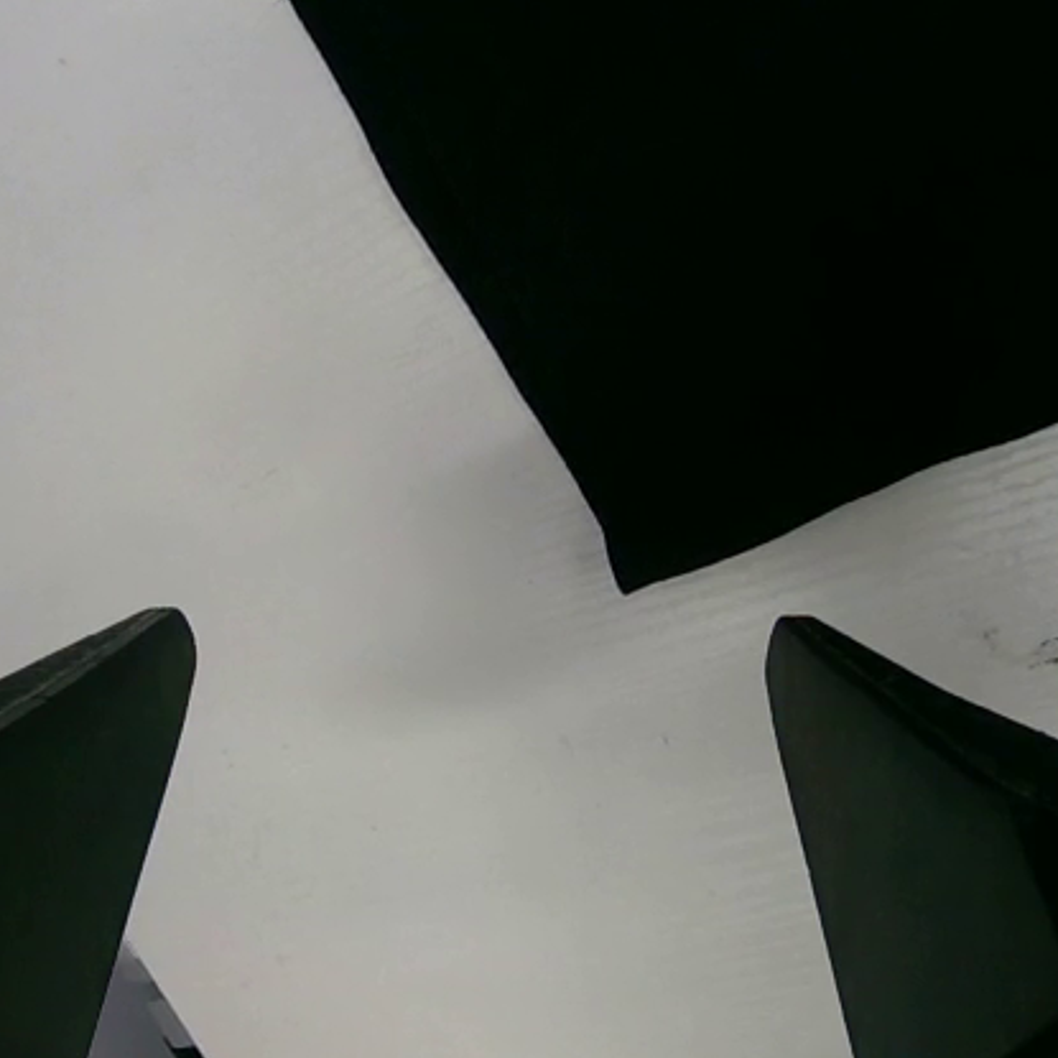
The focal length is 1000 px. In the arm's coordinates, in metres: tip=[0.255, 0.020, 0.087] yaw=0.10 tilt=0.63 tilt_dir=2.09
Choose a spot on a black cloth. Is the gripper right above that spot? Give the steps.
Black cloth: at (811, 195)
Spot straight below the gripper: (589, 496)
Gap right in the image: about 0.042 m
Gap up in the image: about 0.063 m
Image right, in the arm's axes = (cos(yaw), sin(yaw)) = (cos(0.10), sin(0.10)) = (0.995, 0.100)
Image up, in the arm's axes = (-sin(yaw), cos(yaw)) = (-0.100, 0.995)
Move = gap right * image right + gap up * image up = 0.042 * (0.995, 0.100) + 0.063 * (-0.100, 0.995) = (0.035, 0.067) m
Goal = tip + move = (0.255, 0.020) + (0.035, 0.067) = (0.290, 0.087) m
Length of the move = sqrt(0.035^2 + 0.067^2) = 0.076 m
Lined up (within 0.02 m)? 0.076 >= 0.02, so no
